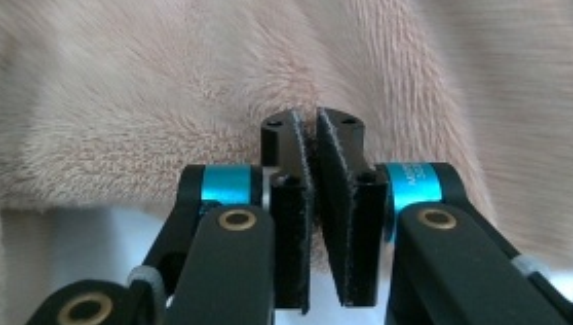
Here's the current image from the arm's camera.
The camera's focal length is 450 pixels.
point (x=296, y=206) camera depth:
8.3 centimetres.
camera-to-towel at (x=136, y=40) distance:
15.5 centimetres.
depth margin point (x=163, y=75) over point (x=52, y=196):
2.1 centimetres.
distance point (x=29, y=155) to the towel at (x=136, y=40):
5.5 centimetres.
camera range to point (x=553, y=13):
16.3 centimetres.
